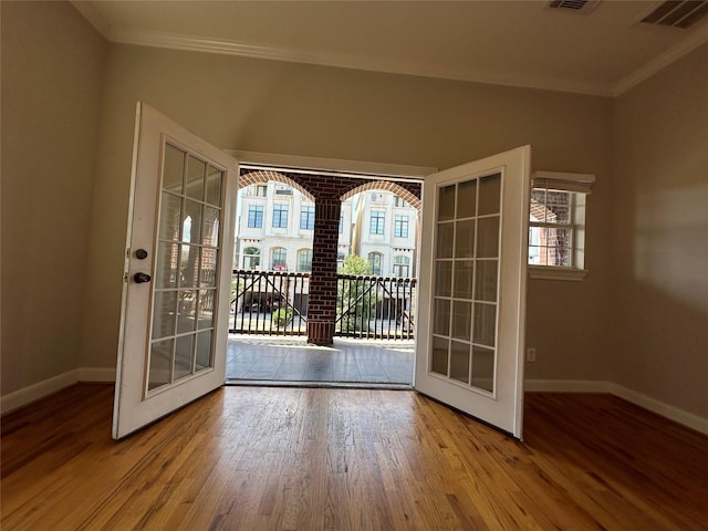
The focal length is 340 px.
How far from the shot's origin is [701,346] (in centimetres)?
233

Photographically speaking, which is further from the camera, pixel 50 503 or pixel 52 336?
pixel 52 336

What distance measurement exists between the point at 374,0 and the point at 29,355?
3.23 meters

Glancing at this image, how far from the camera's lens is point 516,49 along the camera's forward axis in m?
2.66

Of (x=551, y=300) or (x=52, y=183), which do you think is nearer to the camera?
(x=52, y=183)

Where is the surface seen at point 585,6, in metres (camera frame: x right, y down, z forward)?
(1.49, -1.67, 2.19)

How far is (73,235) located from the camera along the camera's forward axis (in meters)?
2.51

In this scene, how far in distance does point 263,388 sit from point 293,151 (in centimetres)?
196

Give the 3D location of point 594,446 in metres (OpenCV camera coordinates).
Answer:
(1.42, 1.07, 2.01)

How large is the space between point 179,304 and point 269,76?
1971 mm

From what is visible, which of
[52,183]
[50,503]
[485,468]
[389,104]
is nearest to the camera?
[50,503]

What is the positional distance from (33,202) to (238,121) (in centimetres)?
149

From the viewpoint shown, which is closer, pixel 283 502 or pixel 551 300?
pixel 283 502

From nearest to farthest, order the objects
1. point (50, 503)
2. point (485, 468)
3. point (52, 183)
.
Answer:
point (50, 503)
point (485, 468)
point (52, 183)

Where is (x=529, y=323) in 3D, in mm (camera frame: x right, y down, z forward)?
(1520, 503, 2955)

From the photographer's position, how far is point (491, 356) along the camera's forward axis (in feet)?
7.68

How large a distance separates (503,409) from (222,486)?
1.68 metres

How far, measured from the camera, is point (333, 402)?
99.3 inches

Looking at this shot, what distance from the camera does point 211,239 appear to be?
256cm

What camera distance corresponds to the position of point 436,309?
277 centimetres

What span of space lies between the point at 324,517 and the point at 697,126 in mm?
3426

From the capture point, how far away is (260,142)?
2814 millimetres

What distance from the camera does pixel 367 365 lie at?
368 cm
